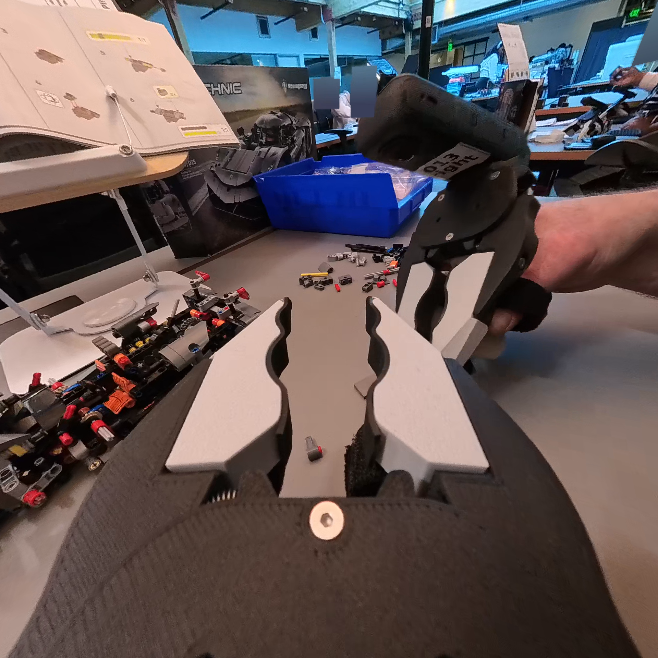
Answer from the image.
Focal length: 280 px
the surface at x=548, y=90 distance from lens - 406.5 cm.
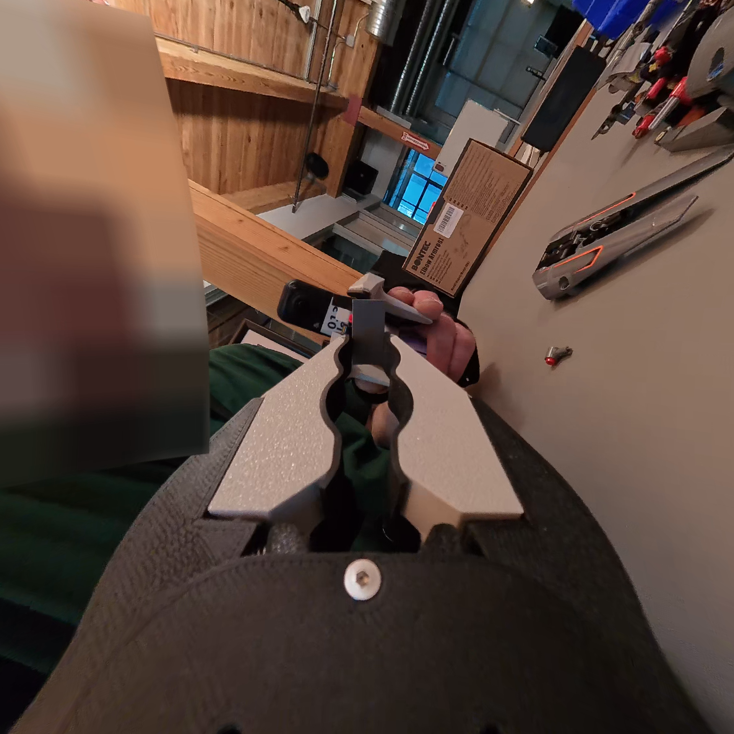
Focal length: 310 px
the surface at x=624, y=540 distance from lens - 9.9 cm.
